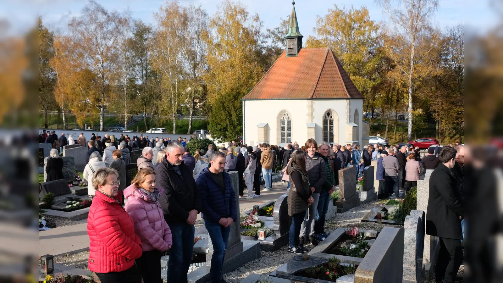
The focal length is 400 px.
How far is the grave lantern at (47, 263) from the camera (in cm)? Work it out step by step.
Opposite edges: (47, 254), (47, 274)
Physical size: about 29.5 cm
Size in pixels = 274 - 254 = 20 px
Depth = focal length * physical size / size in pixels = 400 * 29.5 / 20 = 590.0 cm
